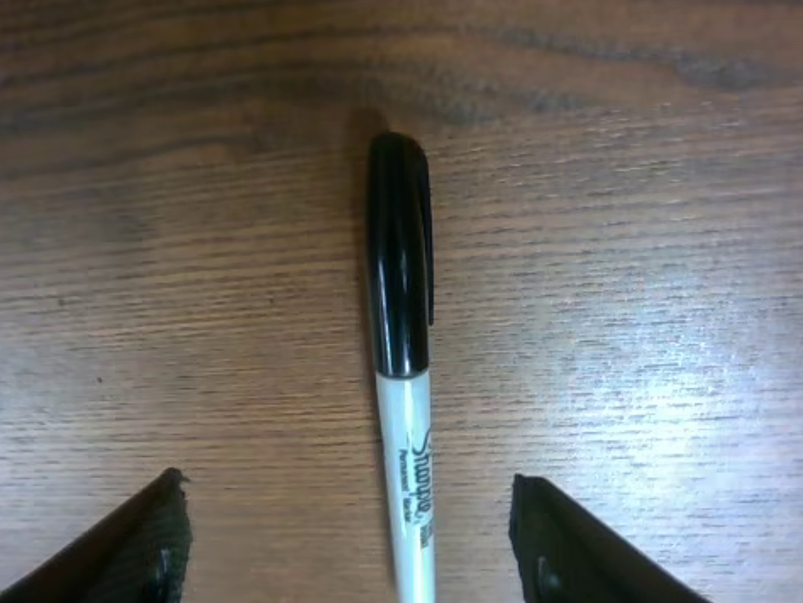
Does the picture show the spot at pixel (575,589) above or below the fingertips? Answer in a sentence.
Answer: The spot at pixel (575,589) appears below the fingertips in the picture.
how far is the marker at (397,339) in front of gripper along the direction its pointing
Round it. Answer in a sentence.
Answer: Ignoring sideways offset, the marker at (397,339) is ahead of the fingertips along the gripper's pointing direction by 3 centimeters.
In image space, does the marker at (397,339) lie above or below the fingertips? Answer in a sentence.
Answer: The marker at (397,339) appears above the fingertips in the image.
